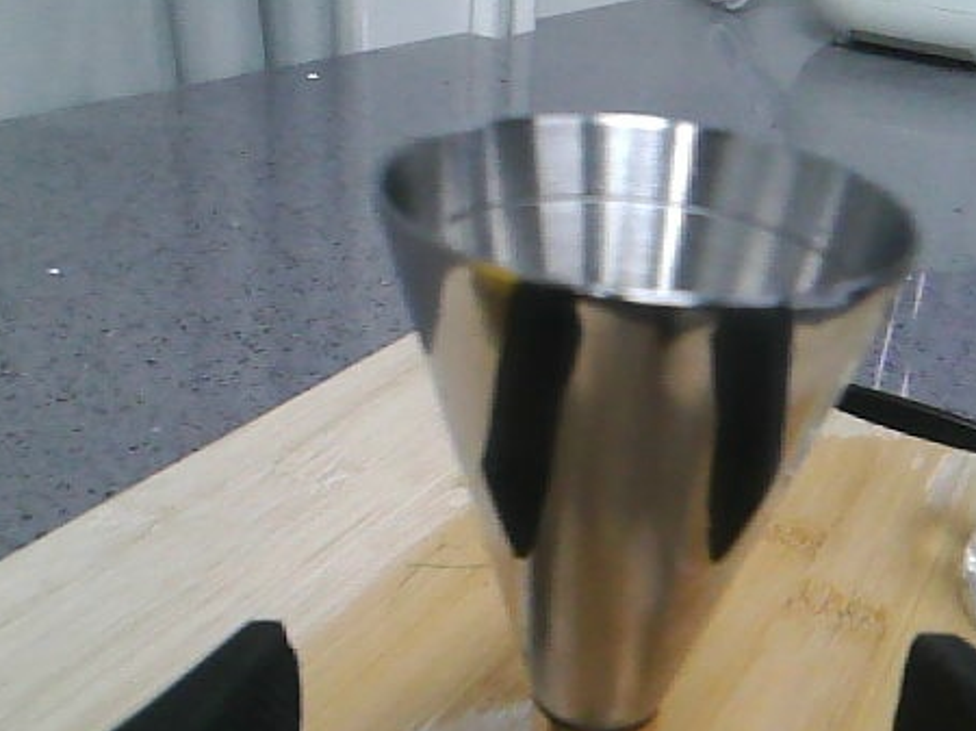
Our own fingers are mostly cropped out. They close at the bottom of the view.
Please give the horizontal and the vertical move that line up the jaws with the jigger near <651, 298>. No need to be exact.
Right by 0.00 meters; up by 0.05 meters.
